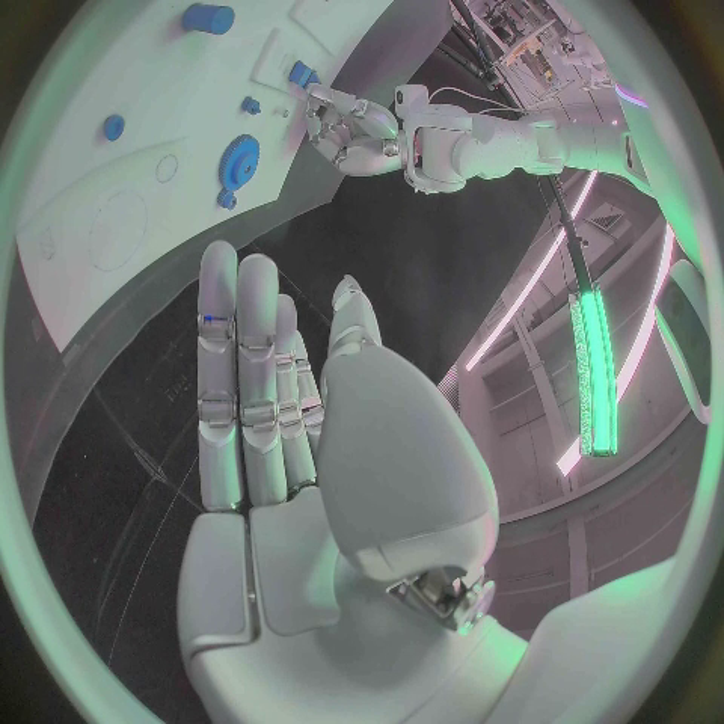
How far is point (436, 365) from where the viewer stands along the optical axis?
1224 millimetres

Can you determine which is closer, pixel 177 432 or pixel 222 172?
pixel 222 172

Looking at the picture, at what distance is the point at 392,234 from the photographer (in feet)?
2.92

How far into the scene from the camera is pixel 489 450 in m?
1.83

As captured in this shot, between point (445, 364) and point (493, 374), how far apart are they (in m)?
1.96

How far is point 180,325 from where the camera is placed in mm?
603

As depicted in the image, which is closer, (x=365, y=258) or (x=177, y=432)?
(x=177, y=432)

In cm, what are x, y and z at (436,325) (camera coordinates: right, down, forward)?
(46.2, -16.4, 109.9)

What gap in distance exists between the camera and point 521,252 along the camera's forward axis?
89.4cm

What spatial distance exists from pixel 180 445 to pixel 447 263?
130.8 centimetres

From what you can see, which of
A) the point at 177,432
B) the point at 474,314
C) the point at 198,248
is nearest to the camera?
the point at 198,248

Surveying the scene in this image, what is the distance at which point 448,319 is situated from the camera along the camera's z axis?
1082mm

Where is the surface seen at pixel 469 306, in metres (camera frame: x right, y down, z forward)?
(0.654, -0.248, 1.045)

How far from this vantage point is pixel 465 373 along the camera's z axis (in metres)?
2.16

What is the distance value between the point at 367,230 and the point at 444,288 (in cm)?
47.2

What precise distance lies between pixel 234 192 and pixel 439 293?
1.01m

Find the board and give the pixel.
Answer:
(121,181)

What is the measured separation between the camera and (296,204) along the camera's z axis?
452 mm
